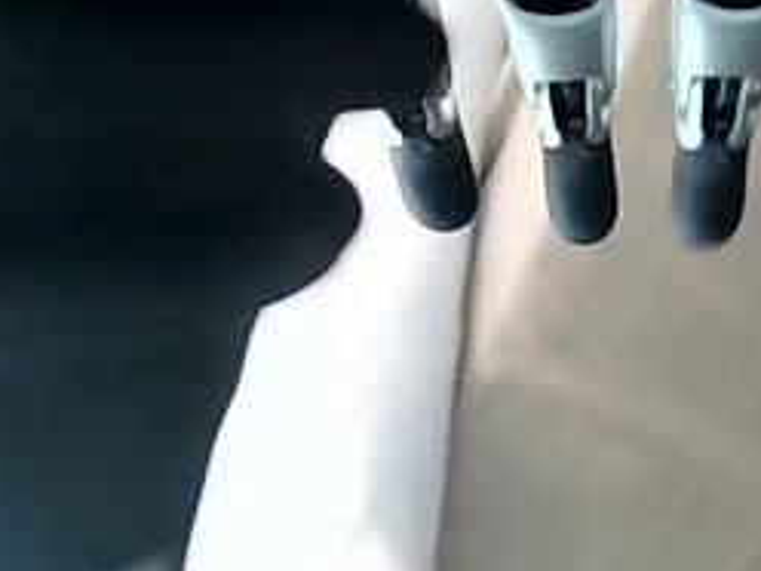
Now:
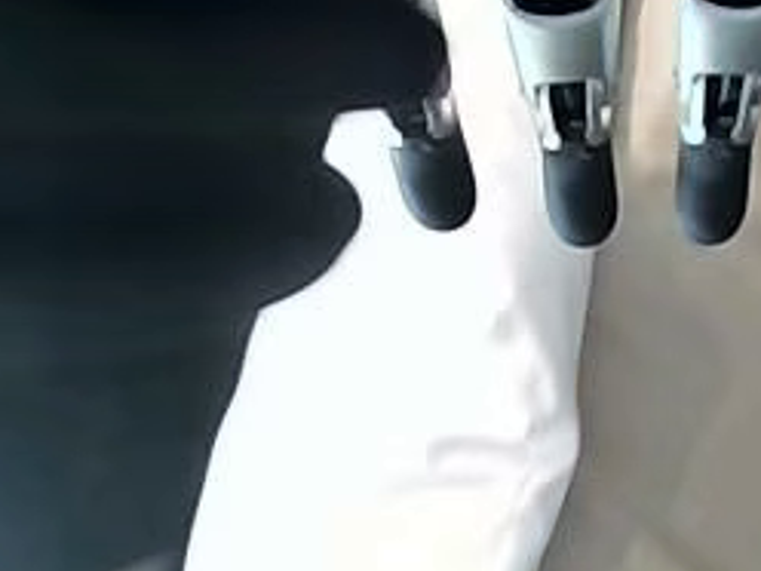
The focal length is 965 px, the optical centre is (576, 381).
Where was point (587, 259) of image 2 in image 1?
[438, 463]
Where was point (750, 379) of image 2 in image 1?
[599, 546]
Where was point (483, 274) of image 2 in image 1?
[349, 481]
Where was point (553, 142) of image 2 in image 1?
on the gripper
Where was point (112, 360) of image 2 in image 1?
on the gripper
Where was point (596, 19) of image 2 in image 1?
on the gripper
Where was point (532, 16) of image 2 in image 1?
on the gripper
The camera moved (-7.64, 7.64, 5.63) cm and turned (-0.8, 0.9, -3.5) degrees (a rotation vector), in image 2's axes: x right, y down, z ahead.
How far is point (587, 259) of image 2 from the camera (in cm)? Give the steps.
Same point in image 1: (438, 463)
Lens distortion: small
With the camera's turn undone = (438, 463) rotated by (0.8, -0.9, 3.5) degrees = (418, 441)
Parallax in y = 441 - 259 = 182 px
Pixels from centre = 441 - 381 = 60 px
Depth = (focal length × move down - pixels from centre × move ahead) / parallax = (965 × 7.64 - 60 × 5.63) / 182 = (7372.6 - 337.8) / 182 = 7034.8 / 182 = 38.7 cm
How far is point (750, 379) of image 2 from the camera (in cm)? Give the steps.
Same point in image 1: (599, 546)
Lens distortion: small
With the camera's turn undone = (599, 546) rotated by (0.8, -0.9, 3.5) degrees = (574, 533)
Parallax in x = 574 - 750 = -176 px
Pixels from centre = 574 - 576 = -2 px
Depth = (focal length × move right - pixels from centre × move ahead) / parallax = (965 × (-7.64) - (-2) × 5.63) / (-176) = (-7372.6 - (-11.26)) / (-176) = -7361.34 / (-176) = 41.8 cm
